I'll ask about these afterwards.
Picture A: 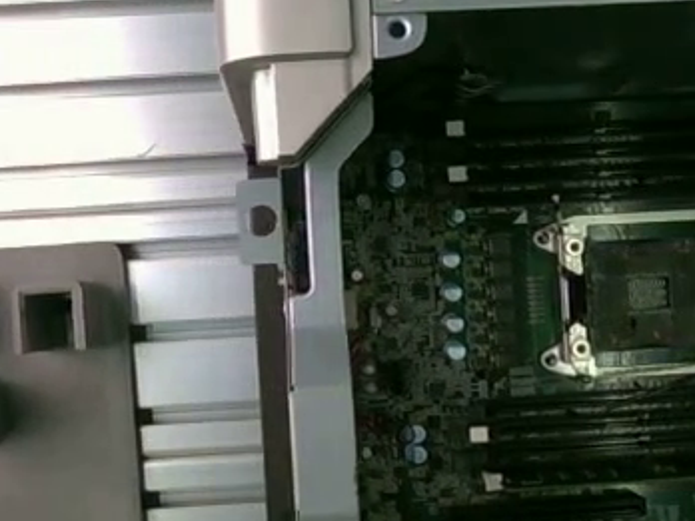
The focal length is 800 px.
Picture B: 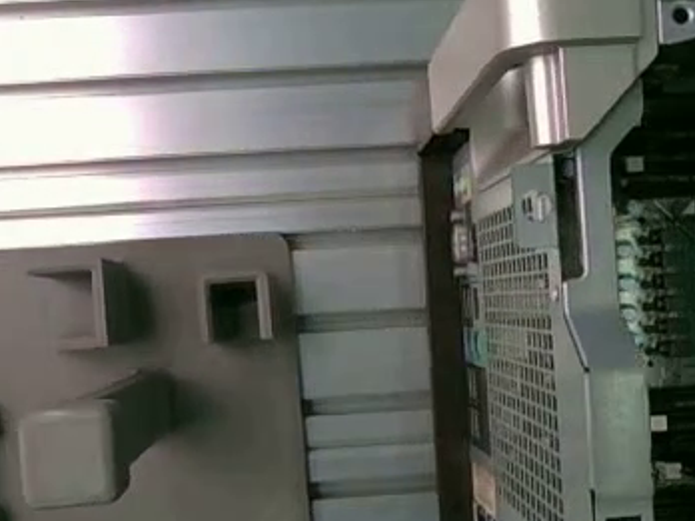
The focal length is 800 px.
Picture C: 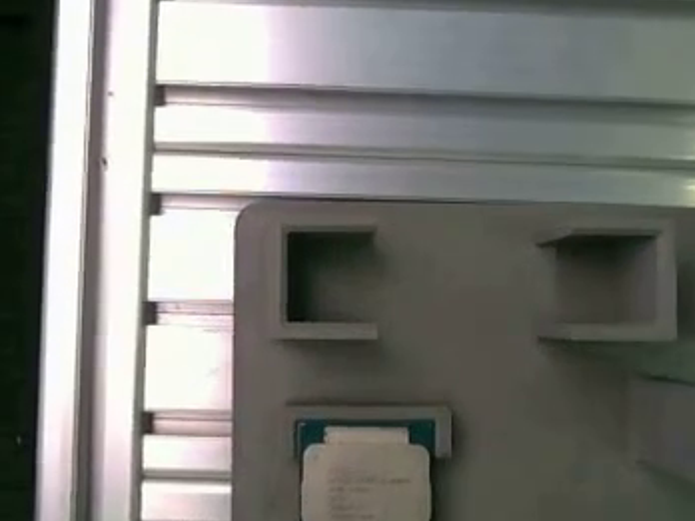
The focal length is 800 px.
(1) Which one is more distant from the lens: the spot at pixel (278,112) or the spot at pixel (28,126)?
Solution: the spot at pixel (28,126)
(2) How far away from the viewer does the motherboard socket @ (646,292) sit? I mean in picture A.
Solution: 0.368 m
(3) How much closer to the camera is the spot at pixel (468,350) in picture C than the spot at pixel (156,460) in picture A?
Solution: 0.087 m
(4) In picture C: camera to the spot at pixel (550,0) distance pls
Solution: 0.300 m
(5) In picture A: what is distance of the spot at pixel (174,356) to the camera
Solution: 0.374 m
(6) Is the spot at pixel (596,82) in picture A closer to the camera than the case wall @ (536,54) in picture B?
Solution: no
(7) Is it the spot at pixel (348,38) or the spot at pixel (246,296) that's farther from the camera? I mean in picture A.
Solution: the spot at pixel (246,296)
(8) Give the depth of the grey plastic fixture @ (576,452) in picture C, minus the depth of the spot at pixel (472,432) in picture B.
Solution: -0.071 m
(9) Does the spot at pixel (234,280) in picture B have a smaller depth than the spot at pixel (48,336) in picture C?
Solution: no
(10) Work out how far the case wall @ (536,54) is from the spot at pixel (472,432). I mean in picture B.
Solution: 0.187 m
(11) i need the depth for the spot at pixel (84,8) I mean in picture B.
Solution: 0.380 m
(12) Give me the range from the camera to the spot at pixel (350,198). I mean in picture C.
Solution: 0.292 m
